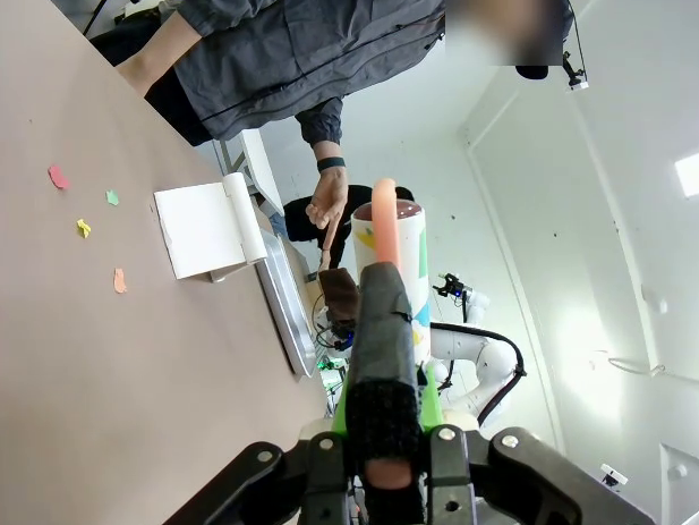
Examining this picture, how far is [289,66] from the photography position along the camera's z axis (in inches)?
26.76

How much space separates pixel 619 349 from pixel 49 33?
3196 mm

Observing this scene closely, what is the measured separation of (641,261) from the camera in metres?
1.990

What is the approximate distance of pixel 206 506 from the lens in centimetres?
7.8

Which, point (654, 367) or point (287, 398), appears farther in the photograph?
point (654, 367)

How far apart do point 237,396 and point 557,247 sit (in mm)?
3170

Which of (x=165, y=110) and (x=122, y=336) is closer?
(x=122, y=336)

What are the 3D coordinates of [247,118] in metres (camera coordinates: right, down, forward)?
(-0.201, -0.285, 0.759)

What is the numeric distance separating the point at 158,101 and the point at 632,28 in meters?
2.120

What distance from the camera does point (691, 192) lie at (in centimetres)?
146.4

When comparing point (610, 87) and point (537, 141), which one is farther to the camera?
point (537, 141)

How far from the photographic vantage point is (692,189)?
1451 mm

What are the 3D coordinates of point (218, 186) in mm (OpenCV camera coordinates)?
(-157, -92, 467)

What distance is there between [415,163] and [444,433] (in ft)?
14.644

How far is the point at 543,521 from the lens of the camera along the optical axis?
76 millimetres

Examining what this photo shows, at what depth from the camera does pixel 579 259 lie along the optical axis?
2742 mm

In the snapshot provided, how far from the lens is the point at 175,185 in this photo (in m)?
0.500
